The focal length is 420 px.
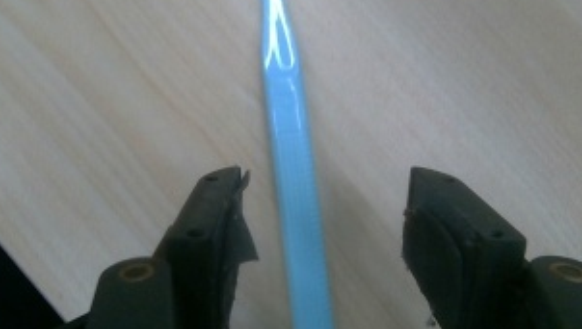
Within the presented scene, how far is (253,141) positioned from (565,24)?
11.2 centimetres

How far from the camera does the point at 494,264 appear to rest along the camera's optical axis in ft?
0.23

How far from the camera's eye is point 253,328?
139 millimetres

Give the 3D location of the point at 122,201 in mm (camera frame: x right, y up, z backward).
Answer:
(-57, -12, -140)

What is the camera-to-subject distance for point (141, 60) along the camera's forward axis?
141 millimetres

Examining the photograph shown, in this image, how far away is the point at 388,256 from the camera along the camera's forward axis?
0.14 meters

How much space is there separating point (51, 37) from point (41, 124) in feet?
0.10

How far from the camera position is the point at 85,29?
5.54 inches

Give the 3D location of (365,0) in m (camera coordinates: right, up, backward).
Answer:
(0.025, 0.055, -0.141)

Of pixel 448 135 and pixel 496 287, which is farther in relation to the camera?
pixel 448 135

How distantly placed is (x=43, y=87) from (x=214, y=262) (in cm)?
10.8

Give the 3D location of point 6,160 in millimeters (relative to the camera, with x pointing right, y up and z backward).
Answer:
(-97, 1, -140)

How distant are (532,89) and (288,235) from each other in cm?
9.5

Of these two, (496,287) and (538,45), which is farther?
(538,45)

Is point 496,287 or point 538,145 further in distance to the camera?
point 538,145

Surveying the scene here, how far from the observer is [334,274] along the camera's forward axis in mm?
140

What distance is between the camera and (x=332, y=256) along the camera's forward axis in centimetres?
14.0

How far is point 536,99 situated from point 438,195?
82 mm

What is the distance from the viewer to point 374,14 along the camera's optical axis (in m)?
0.14

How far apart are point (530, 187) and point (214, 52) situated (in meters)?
0.12

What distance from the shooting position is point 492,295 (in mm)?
71
